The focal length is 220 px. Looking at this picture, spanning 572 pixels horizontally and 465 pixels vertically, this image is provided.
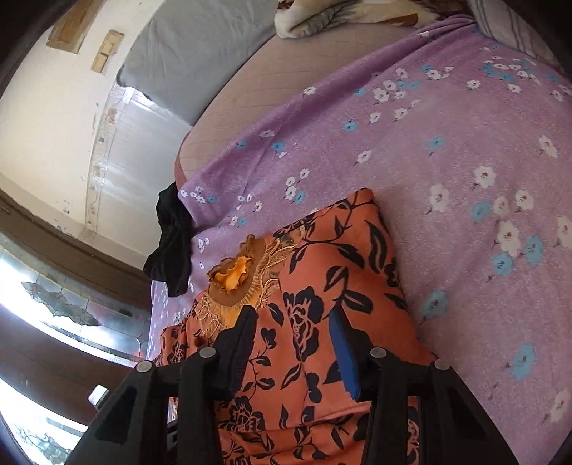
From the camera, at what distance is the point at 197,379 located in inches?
2.39

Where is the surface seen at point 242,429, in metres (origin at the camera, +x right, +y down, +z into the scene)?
(-0.054, 0.204, 0.188)

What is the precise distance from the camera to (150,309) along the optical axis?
3.532 ft

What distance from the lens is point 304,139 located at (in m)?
0.346

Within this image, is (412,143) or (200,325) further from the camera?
(200,325)

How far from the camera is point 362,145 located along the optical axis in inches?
10.10

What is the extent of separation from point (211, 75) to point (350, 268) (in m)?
0.547

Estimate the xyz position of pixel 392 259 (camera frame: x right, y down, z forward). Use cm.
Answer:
(8.2, 0.6, 16.4)

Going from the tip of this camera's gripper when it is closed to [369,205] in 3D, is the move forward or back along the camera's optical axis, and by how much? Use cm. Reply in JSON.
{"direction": "forward", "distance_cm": 5.3}

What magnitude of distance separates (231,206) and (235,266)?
0.721 feet

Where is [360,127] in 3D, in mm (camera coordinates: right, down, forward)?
(101, -180, 272)

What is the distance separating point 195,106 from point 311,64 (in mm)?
337

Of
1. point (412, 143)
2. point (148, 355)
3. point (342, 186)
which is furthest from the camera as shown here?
point (148, 355)

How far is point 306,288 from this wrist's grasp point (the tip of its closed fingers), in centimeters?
4.8

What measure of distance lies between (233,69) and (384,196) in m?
0.471

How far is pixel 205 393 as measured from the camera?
0.189ft

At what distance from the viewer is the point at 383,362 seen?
6.9 cm

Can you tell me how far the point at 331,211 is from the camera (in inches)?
8.40

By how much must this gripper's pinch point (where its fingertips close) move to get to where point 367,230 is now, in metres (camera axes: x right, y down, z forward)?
(0.064, -0.054, 0.047)

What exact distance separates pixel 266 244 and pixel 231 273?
0.296ft

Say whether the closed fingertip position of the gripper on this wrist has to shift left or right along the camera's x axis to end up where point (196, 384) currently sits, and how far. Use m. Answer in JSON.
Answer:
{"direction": "left", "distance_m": 0.032}

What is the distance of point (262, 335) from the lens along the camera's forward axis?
23.4 cm

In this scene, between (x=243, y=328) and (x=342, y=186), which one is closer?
(x=243, y=328)

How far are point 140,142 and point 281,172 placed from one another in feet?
4.438

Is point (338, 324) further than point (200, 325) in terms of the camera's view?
No

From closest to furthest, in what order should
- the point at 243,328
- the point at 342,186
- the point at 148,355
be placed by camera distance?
the point at 243,328
the point at 342,186
the point at 148,355

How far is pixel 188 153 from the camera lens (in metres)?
0.469
